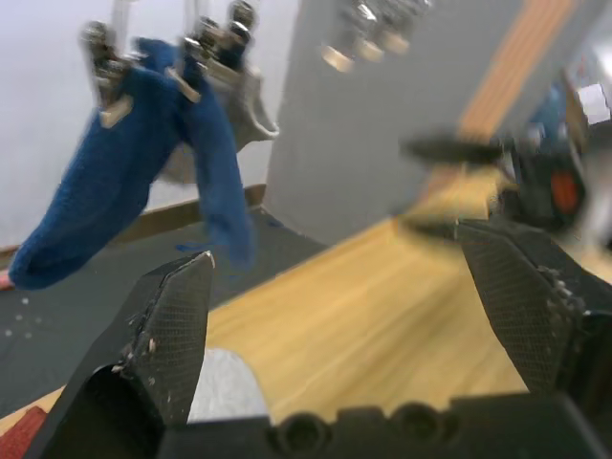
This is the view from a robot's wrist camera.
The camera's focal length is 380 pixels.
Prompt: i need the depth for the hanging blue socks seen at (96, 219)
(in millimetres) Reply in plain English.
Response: From the lens, the hanging blue socks seen at (96, 219) is about 220 millimetres away.

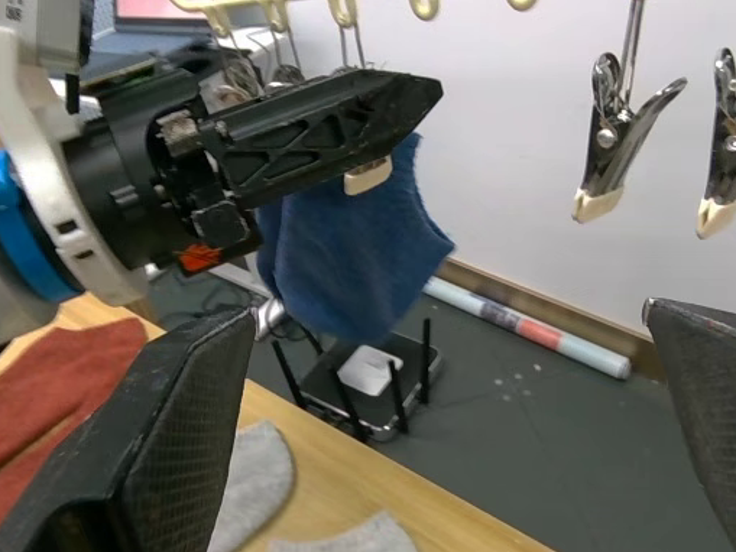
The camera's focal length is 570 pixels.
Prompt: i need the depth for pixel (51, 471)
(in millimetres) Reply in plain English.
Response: From the lens, pixel (51, 471) is about 63 millimetres away.

